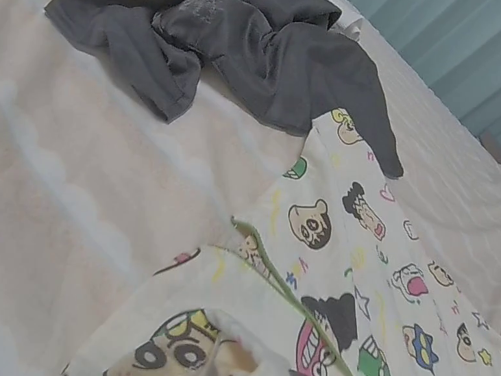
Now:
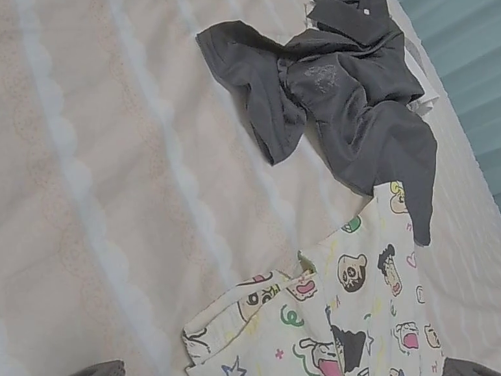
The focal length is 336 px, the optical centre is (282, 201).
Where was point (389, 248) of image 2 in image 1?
[355, 186]
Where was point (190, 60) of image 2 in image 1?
[39, 35]
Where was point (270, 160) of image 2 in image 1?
[164, 118]
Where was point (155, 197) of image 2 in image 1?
[3, 193]
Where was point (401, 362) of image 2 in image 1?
[413, 314]
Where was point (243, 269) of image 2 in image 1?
[151, 256]
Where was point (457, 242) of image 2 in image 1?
[435, 168]
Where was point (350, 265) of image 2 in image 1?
[309, 217]
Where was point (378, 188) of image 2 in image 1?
[316, 121]
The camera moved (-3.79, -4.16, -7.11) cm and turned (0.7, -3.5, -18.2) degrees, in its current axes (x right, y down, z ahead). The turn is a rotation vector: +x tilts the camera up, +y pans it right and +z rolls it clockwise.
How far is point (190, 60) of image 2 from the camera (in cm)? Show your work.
Same point in image 1: (39, 35)
Lens distortion: too large to triangulate
Depth by eye ≈ 27.9 cm
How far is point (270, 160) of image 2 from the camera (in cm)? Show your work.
Same point in image 1: (164, 118)
Lens distortion: too large to triangulate
Depth by eye ≈ 31.0 cm
